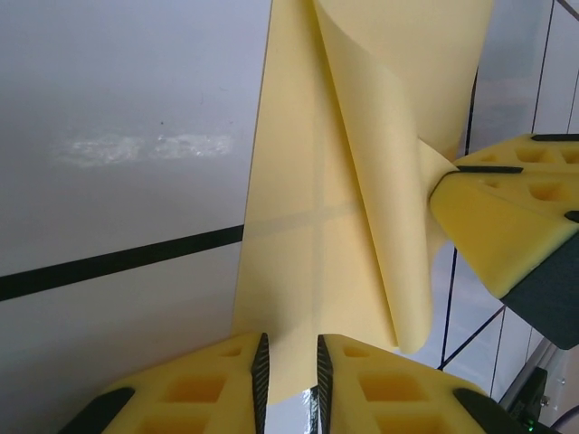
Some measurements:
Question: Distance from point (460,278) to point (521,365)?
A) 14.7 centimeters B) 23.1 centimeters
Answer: B) 23.1 centimeters

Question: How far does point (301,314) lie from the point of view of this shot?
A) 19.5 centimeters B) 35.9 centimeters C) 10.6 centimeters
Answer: C) 10.6 centimeters

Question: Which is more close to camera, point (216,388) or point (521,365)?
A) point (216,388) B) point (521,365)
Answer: A) point (216,388)

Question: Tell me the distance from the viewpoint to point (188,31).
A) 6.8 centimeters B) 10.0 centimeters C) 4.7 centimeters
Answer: A) 6.8 centimeters

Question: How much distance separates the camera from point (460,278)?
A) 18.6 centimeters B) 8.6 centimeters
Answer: A) 18.6 centimeters

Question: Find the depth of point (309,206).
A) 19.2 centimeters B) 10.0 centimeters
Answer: B) 10.0 centimeters

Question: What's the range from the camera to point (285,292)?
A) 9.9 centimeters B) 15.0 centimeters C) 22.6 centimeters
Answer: A) 9.9 centimeters

